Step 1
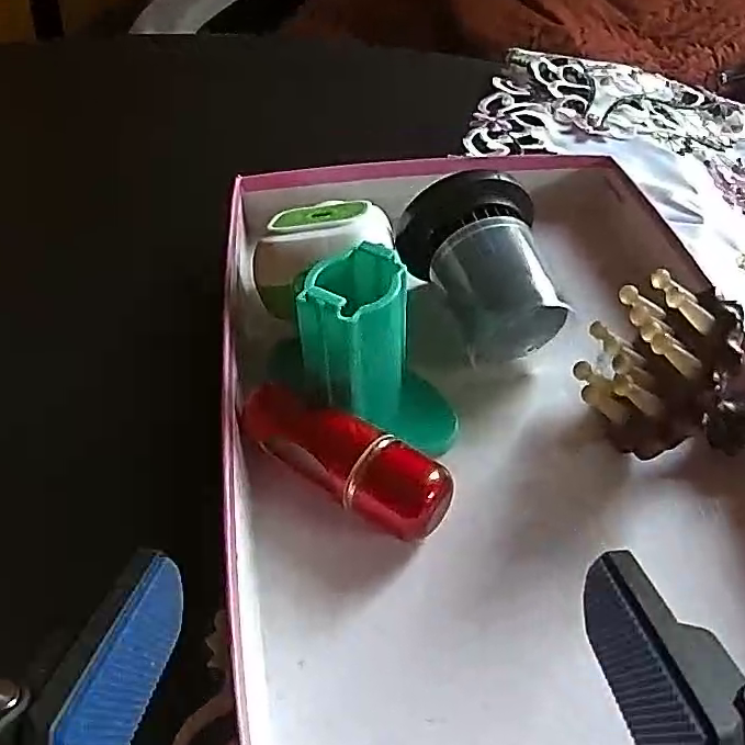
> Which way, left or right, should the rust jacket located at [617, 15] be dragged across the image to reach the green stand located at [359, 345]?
left
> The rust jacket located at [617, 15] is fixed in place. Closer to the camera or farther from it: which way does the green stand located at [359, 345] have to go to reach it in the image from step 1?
farther
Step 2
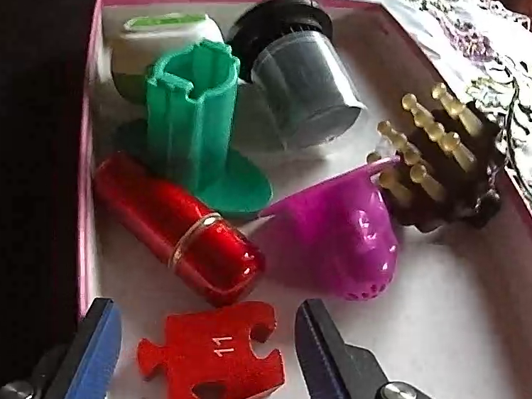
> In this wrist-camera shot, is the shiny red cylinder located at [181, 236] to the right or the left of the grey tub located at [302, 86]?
left
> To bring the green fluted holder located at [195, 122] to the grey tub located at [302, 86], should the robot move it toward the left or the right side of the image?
right
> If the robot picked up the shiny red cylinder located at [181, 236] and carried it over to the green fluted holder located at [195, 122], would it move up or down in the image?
up
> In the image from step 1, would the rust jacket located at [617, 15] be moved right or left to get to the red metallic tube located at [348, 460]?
left
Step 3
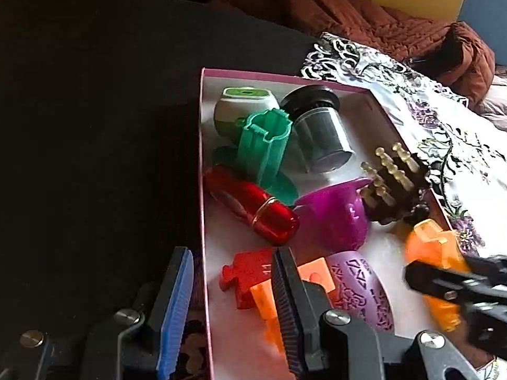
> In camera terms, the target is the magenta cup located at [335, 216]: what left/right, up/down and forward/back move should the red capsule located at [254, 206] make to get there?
right 0.053 meters / down 0.007 meters / back 0.004 meters
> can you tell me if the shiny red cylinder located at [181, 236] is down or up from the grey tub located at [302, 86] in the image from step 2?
down
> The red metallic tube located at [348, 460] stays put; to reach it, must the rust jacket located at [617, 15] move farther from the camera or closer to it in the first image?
closer
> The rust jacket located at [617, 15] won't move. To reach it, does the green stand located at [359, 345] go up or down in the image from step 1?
up
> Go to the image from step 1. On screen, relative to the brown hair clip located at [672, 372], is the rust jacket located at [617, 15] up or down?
up
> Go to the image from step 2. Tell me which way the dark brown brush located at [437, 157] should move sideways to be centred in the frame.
left
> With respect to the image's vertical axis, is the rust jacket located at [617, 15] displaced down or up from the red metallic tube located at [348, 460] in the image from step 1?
up
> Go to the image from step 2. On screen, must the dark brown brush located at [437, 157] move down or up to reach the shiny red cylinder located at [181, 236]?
down
